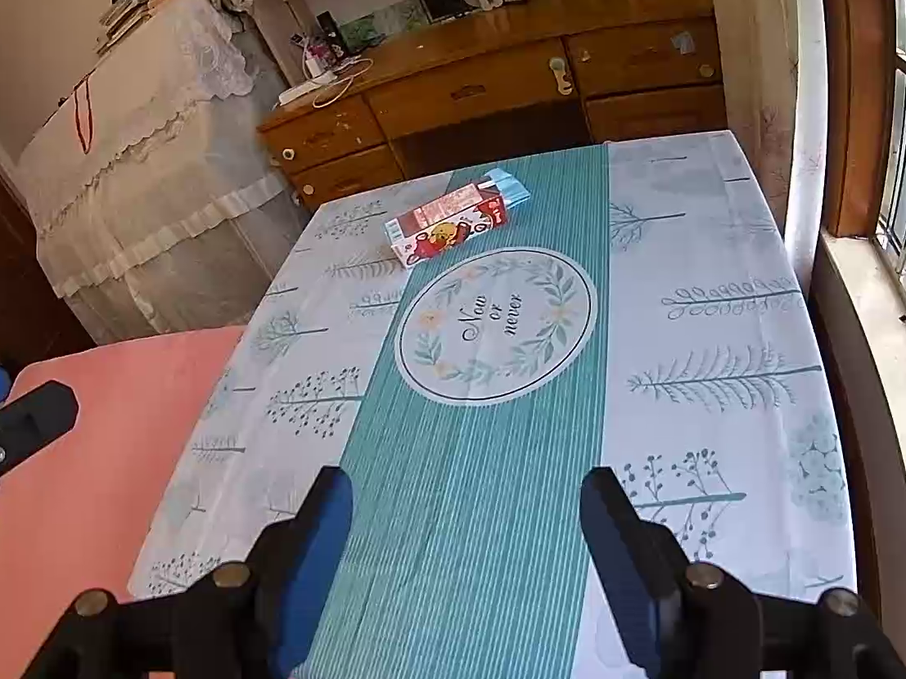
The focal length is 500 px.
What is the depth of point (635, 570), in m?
0.078
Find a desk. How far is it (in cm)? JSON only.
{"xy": [506, 85], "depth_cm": 101.1}
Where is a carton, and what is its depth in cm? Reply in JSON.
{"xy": [444, 228], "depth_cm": 55.1}
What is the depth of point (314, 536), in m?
0.090
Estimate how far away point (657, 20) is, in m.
0.810
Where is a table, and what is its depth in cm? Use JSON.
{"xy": [735, 355], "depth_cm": 36.2}
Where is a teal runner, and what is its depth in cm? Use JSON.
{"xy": [489, 478], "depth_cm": 37.5}
